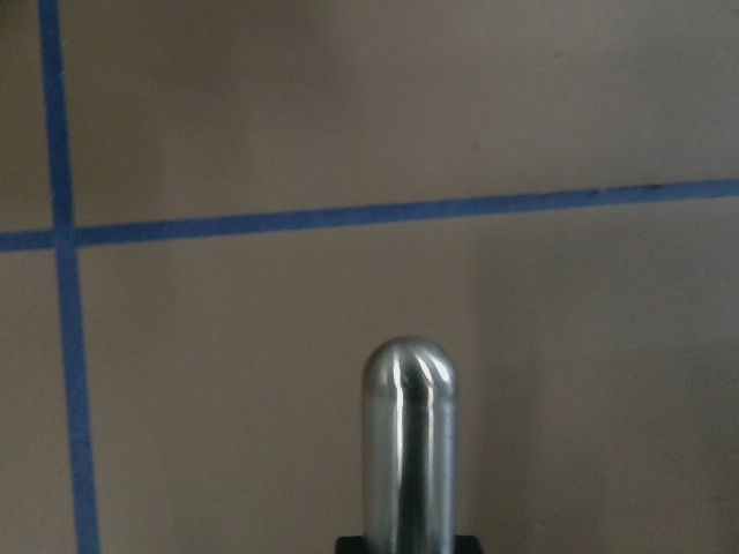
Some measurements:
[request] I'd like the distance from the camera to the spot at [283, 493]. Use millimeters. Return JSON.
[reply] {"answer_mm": 256}
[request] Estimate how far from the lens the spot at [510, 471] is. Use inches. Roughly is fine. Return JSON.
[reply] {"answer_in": 11}
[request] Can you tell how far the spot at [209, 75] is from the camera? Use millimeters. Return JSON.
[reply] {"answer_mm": 280}
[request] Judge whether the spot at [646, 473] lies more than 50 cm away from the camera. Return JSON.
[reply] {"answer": false}
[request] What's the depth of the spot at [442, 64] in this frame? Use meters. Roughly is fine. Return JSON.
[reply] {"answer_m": 0.29}
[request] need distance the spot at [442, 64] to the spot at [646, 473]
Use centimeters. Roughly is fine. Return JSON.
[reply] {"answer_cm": 24}
